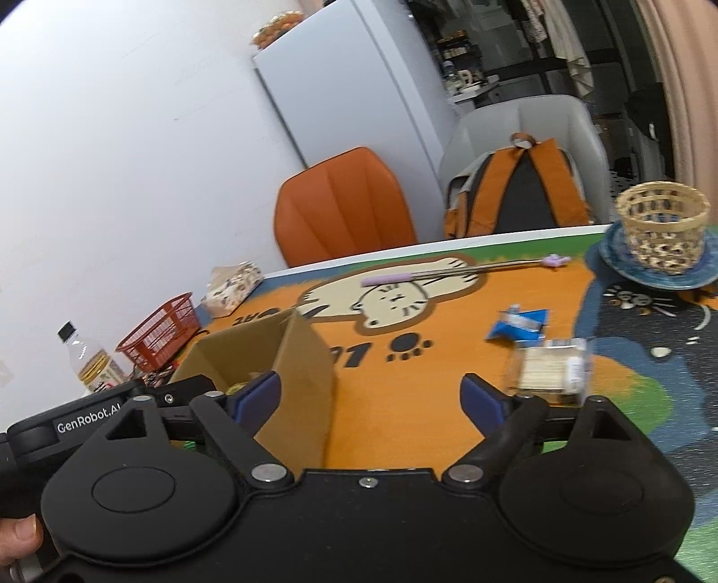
Input: Say the depth of the purple-handled stick at pixel (x=449, y=274).
Output: 459 mm
Input: Say the depth of the blue plate at pixel (x=615, y=258).
Output: 287 mm
Input: Say the depth of the blue packet at pixel (x=521, y=325).
Output: 291 mm
Input: Say the depth of the box at pixel (x=296, y=372).
Output: 285 mm
